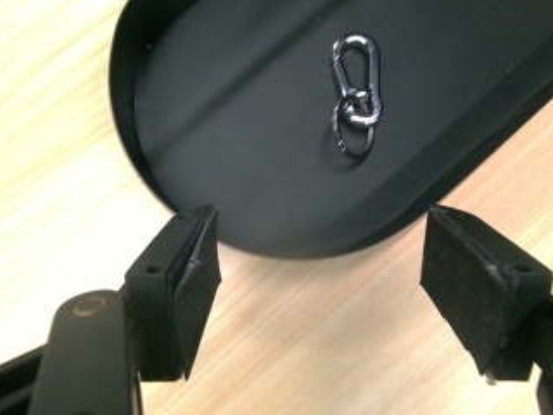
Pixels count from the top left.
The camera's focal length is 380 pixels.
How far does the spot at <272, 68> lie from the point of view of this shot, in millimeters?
The depth is 185 millimeters.
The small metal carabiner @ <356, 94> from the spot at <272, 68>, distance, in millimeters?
It comes to 44 millimeters.
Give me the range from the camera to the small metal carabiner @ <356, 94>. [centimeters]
Looks like 18.5 centimeters.
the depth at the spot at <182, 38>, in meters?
I'd estimate 0.184 meters.
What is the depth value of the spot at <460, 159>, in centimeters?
About 18.6 centimeters from the camera.
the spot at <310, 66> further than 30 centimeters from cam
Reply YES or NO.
NO
